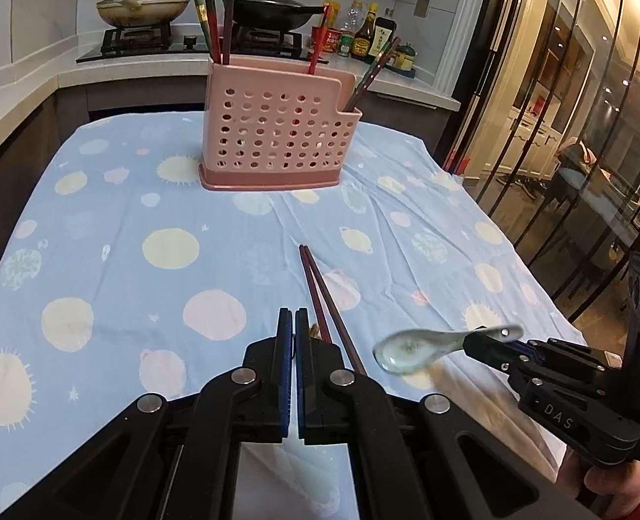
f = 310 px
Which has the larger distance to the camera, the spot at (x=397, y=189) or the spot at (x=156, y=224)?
The spot at (x=397, y=189)

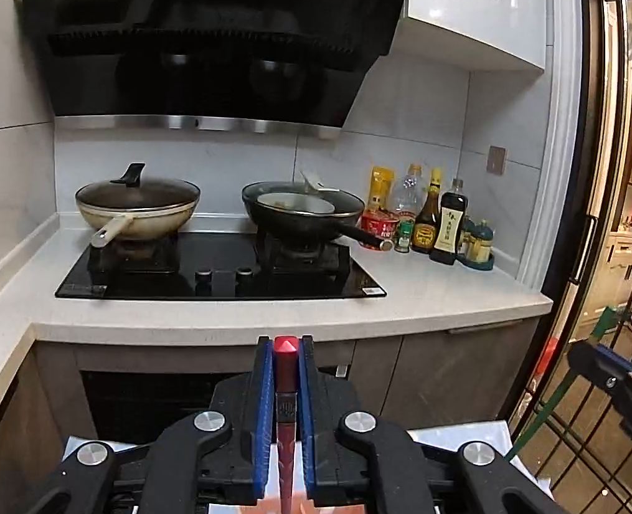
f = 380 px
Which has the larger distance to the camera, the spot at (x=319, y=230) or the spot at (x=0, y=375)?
The spot at (x=319, y=230)

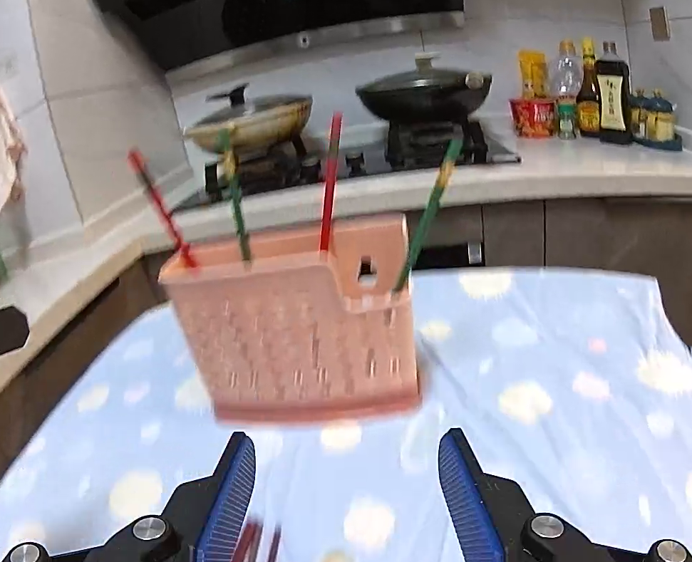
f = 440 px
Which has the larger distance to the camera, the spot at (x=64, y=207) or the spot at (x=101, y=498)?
The spot at (x=64, y=207)

